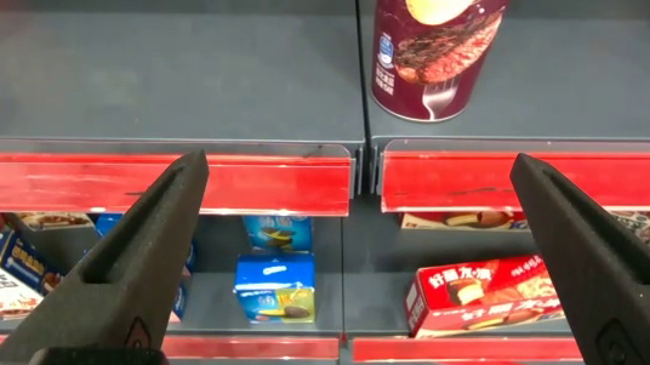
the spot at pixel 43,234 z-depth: 63.3 cm.
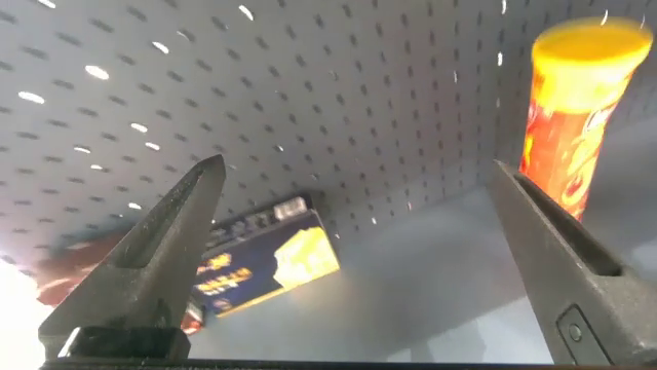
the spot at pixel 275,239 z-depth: 35.4 cm.
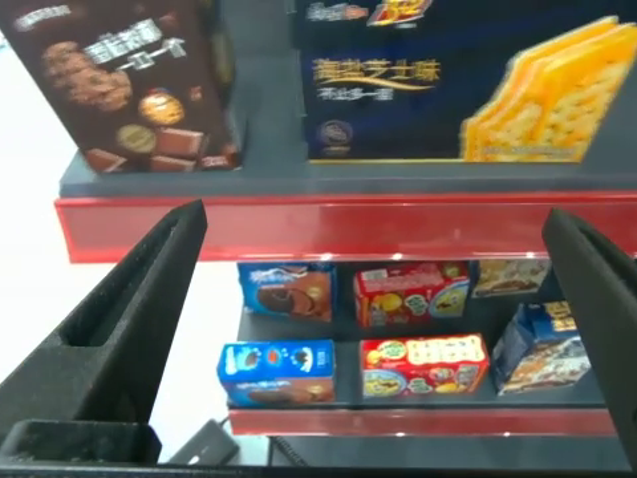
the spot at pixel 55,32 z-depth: 18.6 cm.
